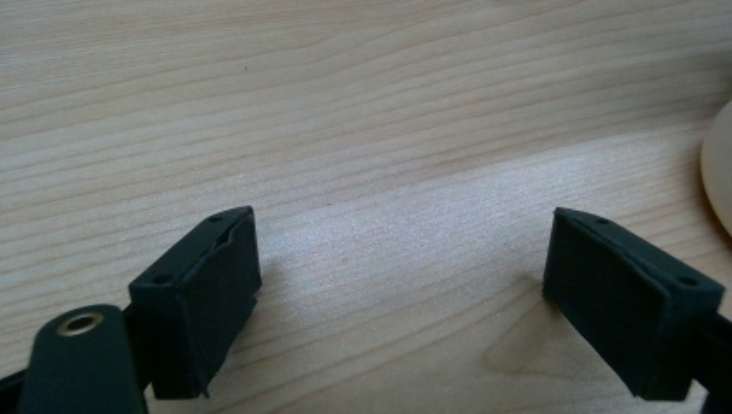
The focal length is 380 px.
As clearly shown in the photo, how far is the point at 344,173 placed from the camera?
4.72 inches

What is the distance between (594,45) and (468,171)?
8.5 centimetres

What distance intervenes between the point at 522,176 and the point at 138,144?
0.127 metres

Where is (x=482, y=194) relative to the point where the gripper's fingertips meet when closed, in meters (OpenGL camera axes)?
(0.027, 0.012, -0.003)

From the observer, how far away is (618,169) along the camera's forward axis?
0.121m

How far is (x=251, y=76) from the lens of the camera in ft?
0.460

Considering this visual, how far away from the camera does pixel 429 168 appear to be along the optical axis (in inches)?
4.76

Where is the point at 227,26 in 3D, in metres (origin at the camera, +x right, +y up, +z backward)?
(-0.058, 0.075, -0.154)

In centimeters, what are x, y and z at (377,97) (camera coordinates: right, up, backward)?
(0.4, 4.0, -13.6)

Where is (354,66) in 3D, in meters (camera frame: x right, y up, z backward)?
(-0.004, 0.054, -0.143)

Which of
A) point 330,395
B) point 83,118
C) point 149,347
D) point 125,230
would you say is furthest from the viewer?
point 83,118

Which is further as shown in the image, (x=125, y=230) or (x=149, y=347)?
(x=125, y=230)

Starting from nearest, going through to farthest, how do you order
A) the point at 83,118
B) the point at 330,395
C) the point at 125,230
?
1. the point at 330,395
2. the point at 125,230
3. the point at 83,118

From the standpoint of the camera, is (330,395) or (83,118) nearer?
(330,395)

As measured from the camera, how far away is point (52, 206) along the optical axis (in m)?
0.113

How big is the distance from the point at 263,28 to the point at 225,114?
0.157 ft

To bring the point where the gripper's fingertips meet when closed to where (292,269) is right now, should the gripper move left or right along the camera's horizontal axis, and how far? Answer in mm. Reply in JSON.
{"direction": "left", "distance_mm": 30}

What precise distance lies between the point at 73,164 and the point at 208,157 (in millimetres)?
43

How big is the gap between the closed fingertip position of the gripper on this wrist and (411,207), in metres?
0.008

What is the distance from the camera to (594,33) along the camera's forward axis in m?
0.154

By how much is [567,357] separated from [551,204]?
45 millimetres

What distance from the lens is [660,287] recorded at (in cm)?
6.0

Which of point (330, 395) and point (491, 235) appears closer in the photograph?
point (330, 395)

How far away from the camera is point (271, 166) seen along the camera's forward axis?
12.1 cm

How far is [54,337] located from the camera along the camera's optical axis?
0.177 ft

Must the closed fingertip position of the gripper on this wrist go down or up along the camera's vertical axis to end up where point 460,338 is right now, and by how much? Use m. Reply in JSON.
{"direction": "down", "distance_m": 0.026}
